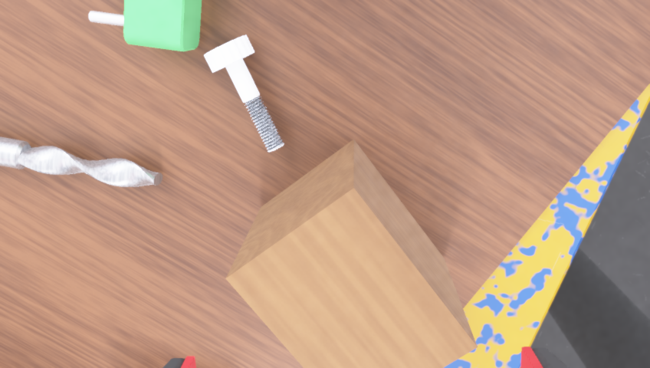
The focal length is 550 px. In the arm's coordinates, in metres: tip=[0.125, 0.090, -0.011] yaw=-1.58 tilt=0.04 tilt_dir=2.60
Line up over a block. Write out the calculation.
Block: pixel (350, 274)
Where the gripper would land: (356, 310)
Gap right in the picture ~ -0.001 m
Gap up in the picture ~ 0.013 m
Picture right, in the arm's axes = (cos(yaw), sin(yaw)) = (cos(-1.58), sin(-1.58)) = (-0.009, -1.000)
Picture up, in the arm's axes = (-sin(yaw), cos(yaw)) = (1.000, -0.009)
Move = gap right * picture right + gap up * picture up = -0.001 * (-0.009, -1.000) + 0.013 * (1.000, -0.009) = (0.013, 0.001) m
Goal = tip + move = (0.125, 0.090) + (0.013, 0.001) = (0.138, 0.091) m
Length of the move = sqrt(0.013**2 + 0.001**2) = 0.013 m
Already lined up (within 0.02 m)? 0.013 < 0.02, so yes
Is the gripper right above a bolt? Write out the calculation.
Bolt: pixel (245, 86)
Where the gripper would land: (356, 310)
Gap right in the picture ~ -0.043 m
Gap up in the picture ~ 0.069 m
Picture right, in the arm's axes = (cos(yaw), sin(yaw)) = (cos(-1.58), sin(-1.58)) = (-0.009, -1.000)
Picture up, in the arm's axes = (-sin(yaw), cos(yaw)) = (1.000, -0.009)
Move = gap right * picture right + gap up * picture up = -0.043 * (-0.009, -1.000) + 0.069 * (1.000, -0.009) = (0.069, 0.042) m
Goal = tip + move = (0.125, 0.090) + (0.069, 0.042) = (0.194, 0.132) m
Length of the move = sqrt(0.069**2 + 0.042**2) = 0.081 m
Lined up (within 0.02 m)? 0.081 >= 0.02, so no
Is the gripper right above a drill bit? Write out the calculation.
Drill bit: pixel (73, 165)
Where the gripper would land: (356, 310)
Gap right in the picture ~ -0.121 m
Gap up in the picture ~ 0.039 m
Picture right, in the arm's axes = (cos(yaw), sin(yaw)) = (cos(-1.58), sin(-1.58)) = (-0.009, -1.000)
Picture up, in the arm's axes = (-sin(yaw), cos(yaw)) = (1.000, -0.009)
Move = gap right * picture right + gap up * picture up = -0.121 * (-0.009, -1.000) + 0.039 * (1.000, -0.009) = (0.040, 0.121) m
Goal = tip + move = (0.125, 0.090) + (0.040, 0.121) = (0.165, 0.211) m
Length of the move = sqrt(0.040**2 + 0.121**2) = 0.127 m
Lined up (within 0.02 m)? 0.127 >= 0.02, so no
